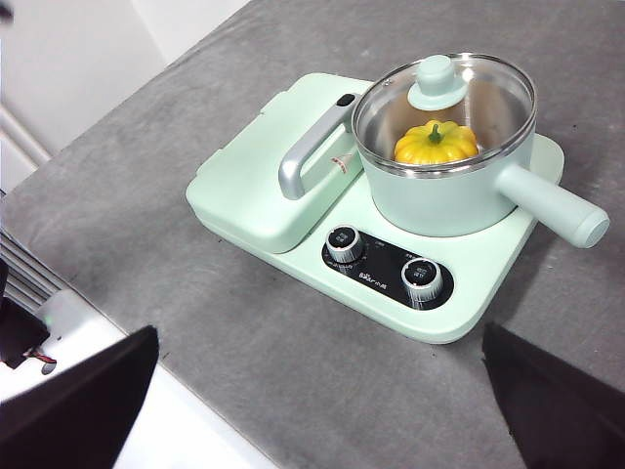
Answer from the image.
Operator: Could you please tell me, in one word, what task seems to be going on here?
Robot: Cooking
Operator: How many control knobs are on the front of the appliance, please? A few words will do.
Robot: Two knobs
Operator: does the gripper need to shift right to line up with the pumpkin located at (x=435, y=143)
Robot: yes
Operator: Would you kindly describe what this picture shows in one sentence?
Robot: A pale green countertop cooking appliance sits on a grey surface, with a lidded pot holding a yellow pumpkin-shaped item on its right side and a closed, silver-handled section on its left.
